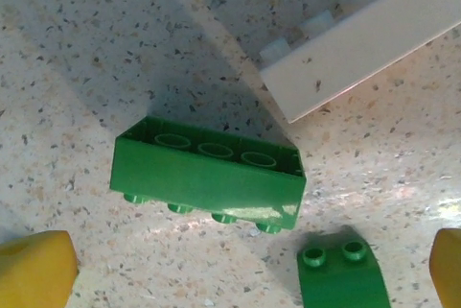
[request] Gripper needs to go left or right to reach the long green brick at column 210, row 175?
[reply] Horizontally, the long green brick at column 210, row 175 is offset from the gripper to the left.
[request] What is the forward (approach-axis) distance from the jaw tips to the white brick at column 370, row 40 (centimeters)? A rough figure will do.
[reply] The remaining forward travel before the fingers are even with the white brick at column 370, row 40 is 4 centimeters.
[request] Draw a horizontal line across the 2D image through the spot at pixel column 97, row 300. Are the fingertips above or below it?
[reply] In the 2D image, the fingertips are above the spot at pixel column 97, row 300.
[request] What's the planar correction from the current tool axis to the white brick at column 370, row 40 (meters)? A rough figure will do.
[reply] Aligning the claw with the white brick at column 370, row 40 in the gripper frame takes 0.03 meters to the right and 0.04 meters up.
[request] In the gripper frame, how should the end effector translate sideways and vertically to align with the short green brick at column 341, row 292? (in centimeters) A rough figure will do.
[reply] To center the short green brick at column 341, row 292 on the tool axis, the gripper moves 3 centimeters to the right and 5 centimeters down.
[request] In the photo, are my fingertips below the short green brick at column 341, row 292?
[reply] Nope.
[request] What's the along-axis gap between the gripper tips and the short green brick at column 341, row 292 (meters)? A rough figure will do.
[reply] Counting only the direction the gripper points, the short green brick at column 341, row 292 is ahead of the jaw tips by 0.03 meters.
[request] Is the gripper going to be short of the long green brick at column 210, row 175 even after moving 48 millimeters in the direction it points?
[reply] Nope.
